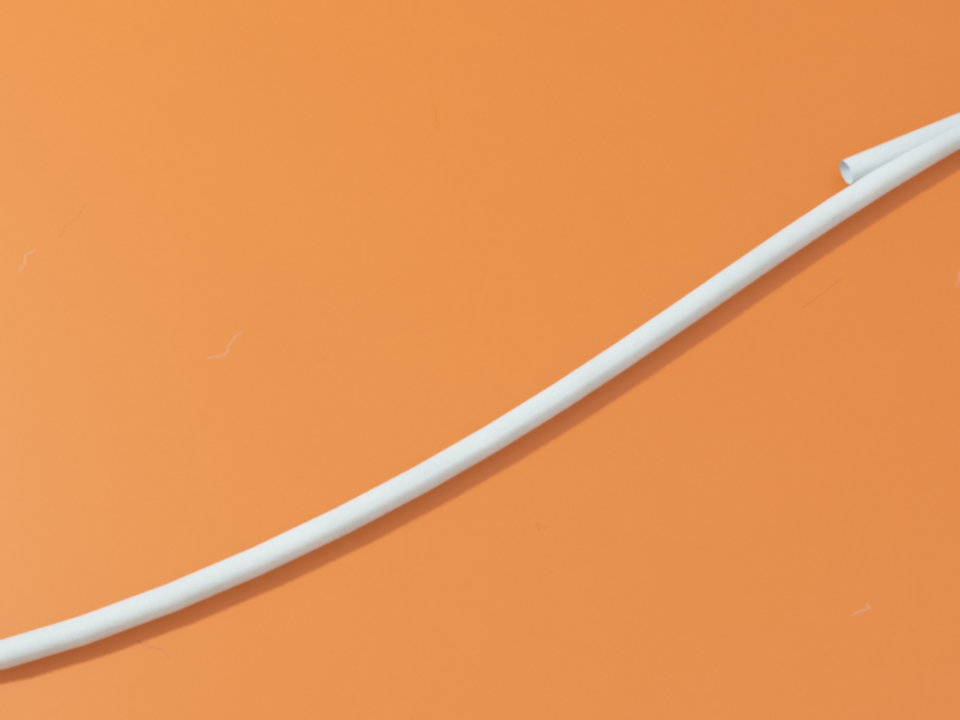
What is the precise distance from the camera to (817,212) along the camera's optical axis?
0.485 m

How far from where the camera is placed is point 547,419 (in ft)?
1.526

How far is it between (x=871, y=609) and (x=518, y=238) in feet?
0.403

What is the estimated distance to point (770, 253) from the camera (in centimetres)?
48.0

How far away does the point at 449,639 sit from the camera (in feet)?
1.466

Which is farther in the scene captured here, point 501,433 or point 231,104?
point 231,104

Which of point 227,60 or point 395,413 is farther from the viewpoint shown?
point 227,60

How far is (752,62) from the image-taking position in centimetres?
50.9

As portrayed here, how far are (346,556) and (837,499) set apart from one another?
115mm

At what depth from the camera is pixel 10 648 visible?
438 mm

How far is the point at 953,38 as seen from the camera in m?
0.512

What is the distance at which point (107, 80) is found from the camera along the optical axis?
503 mm

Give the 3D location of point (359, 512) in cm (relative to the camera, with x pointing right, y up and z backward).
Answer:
(-2.7, -3.5, -45.2)

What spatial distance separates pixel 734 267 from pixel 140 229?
145mm

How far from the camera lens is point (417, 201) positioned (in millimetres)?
491

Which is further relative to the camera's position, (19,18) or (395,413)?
(19,18)

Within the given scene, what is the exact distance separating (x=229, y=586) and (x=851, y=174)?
0.606ft

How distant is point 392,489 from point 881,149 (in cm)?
15.0

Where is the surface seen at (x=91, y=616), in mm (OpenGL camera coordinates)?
(-86, -57, -441)

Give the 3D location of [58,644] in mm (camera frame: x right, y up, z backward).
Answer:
(-93, -63, -439)

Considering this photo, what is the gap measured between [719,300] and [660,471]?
0.148 ft
